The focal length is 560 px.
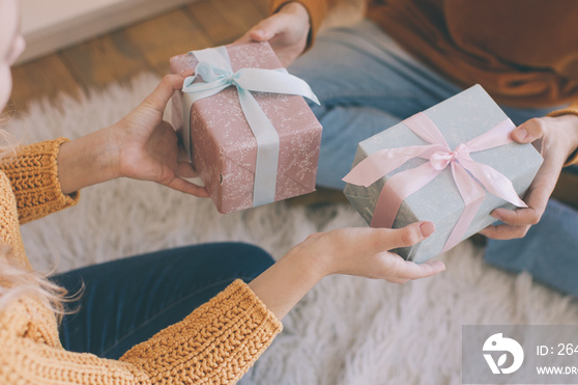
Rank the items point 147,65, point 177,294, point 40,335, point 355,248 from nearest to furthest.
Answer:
point 40,335 < point 355,248 < point 177,294 < point 147,65

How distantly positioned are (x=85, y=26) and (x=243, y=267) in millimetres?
1035

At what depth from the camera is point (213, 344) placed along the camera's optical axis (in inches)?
29.6

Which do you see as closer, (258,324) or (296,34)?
(258,324)

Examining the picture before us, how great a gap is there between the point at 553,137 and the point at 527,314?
0.53 metres

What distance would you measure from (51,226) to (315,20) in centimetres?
76

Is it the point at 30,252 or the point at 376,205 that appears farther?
the point at 30,252

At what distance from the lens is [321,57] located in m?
1.24

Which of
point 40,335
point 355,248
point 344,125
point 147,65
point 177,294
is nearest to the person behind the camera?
point 40,335

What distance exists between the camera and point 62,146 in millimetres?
941

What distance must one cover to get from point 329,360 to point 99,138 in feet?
2.14

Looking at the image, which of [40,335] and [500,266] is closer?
[40,335]

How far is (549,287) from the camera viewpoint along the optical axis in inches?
51.1

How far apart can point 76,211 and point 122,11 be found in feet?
2.19

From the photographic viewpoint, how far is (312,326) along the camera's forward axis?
1.22 m

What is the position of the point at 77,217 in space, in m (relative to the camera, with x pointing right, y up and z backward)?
(-0.50, -0.06, -1.34)

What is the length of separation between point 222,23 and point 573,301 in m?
1.24

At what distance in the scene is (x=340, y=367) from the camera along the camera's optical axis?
1180mm

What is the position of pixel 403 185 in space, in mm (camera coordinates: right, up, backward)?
(159, 10, -780)

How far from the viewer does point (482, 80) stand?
1167 mm

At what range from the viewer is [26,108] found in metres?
1.54

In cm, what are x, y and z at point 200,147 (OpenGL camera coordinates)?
(-14, 7, -90)

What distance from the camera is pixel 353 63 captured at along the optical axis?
4.04 ft
